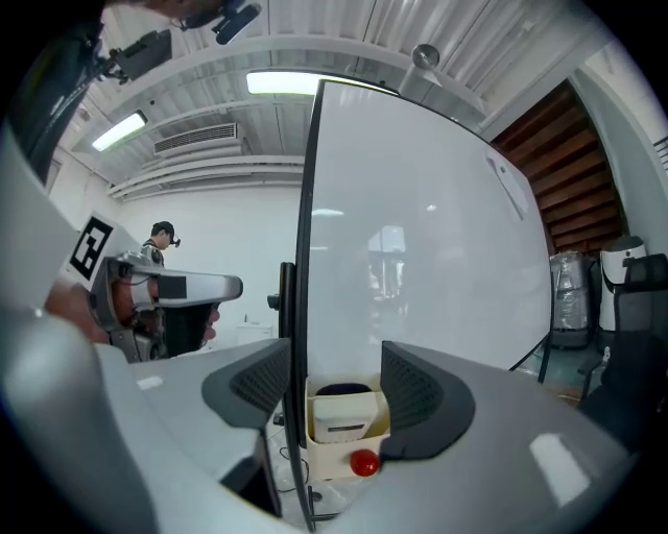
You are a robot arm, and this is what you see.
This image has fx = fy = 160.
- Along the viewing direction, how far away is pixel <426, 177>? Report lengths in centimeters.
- 30 cm.
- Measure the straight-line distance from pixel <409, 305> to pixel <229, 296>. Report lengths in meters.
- 0.26 m.
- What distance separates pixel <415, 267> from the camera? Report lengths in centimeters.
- 26 cm.
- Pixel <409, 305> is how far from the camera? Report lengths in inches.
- 10 in.
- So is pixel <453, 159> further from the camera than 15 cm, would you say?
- Yes.
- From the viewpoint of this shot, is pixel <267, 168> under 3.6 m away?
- Yes.
